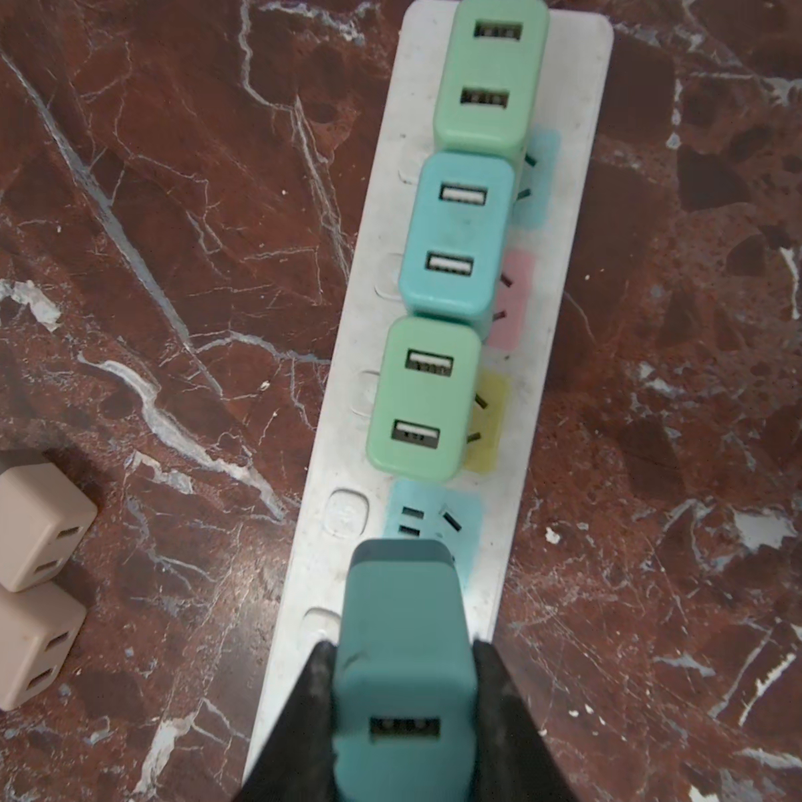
1. At what distance from the camera does the inner green charger @ (422, 399) appear? I need it in mm.
120mm.
2. What length does the blue charger @ (456, 236) have? I need it in mm.
42mm.
3. Between the teal USB charger @ (398, 603) and the outer green charger @ (492, 75), what's the distance? I need it in mm.
127mm.
4. Which of these is closer to the viewer: the beige charger @ (25, 516) or the teal USB charger @ (398, 603)?
The teal USB charger.
5. How much jaw opening does the inner green charger @ (422, 399) require? I need it in mm.
26mm.
6. The outer green charger @ (492, 75) and the free blue socket @ (433, 513): which of them is farther from the lens?
The free blue socket.
7. At what distance from the camera does the white power strip @ (582, 69) appear? I need it in mm.
163mm.
